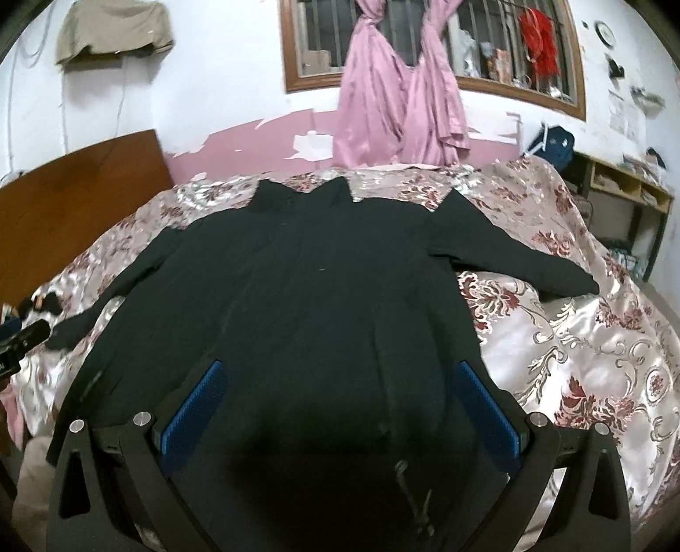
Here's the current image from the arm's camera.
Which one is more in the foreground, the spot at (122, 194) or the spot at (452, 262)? The spot at (452, 262)
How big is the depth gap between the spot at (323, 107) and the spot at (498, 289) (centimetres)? 85.5 cm
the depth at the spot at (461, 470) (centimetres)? 13.6 cm
